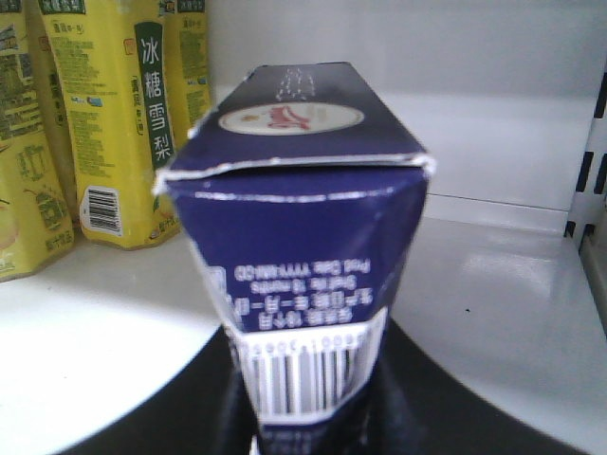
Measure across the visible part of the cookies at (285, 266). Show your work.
Real span ≈ 3.7 cm
Edge pixels: (210, 297), (422, 212)
Span in the image = √((422 − 210)² + (297 − 212)²) = 228 px
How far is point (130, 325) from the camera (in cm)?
23.2
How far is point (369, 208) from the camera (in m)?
0.066
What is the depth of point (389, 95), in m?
0.331
